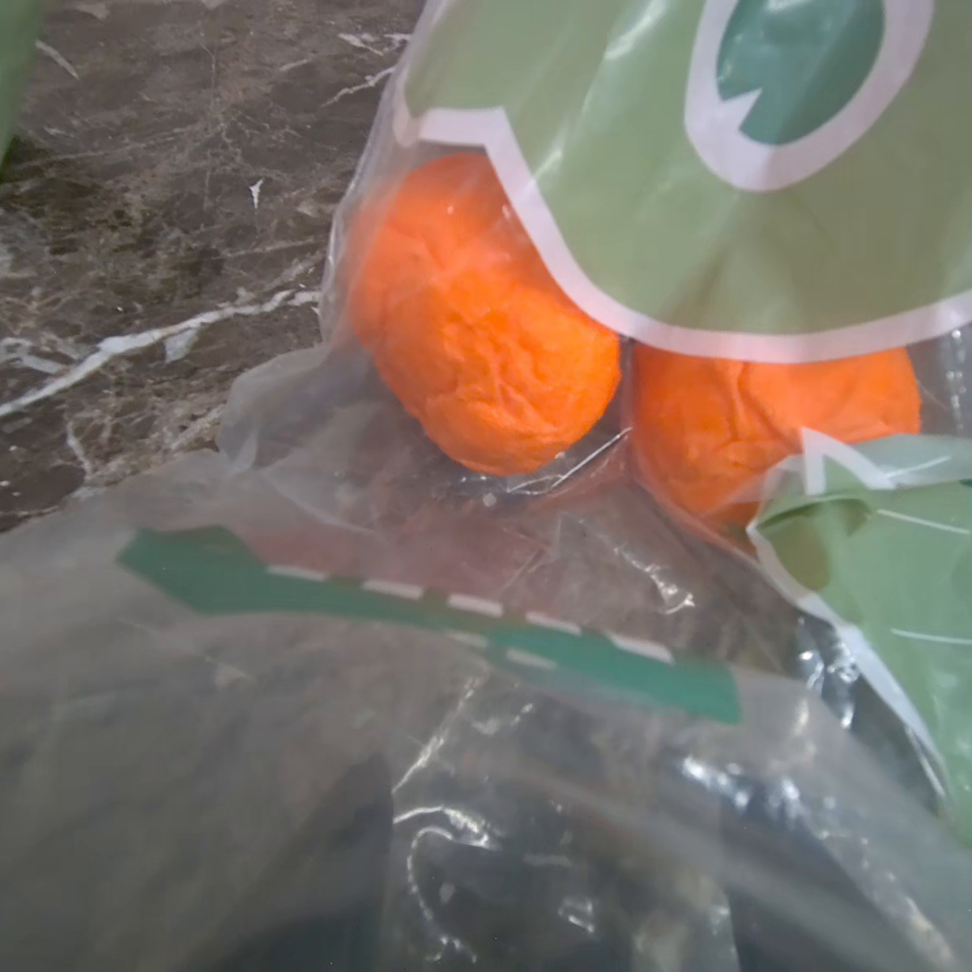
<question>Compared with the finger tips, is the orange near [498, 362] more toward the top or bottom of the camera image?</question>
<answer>Top.</answer>
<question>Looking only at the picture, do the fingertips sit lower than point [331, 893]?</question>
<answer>No.</answer>
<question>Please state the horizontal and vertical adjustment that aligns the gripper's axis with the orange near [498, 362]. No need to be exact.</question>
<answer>Left by 0.01 m, up by 0.06 m.</answer>
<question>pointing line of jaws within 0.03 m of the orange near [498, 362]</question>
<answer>No.</answer>
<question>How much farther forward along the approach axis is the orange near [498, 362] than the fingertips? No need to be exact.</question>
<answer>Around 0.05 m.</answer>
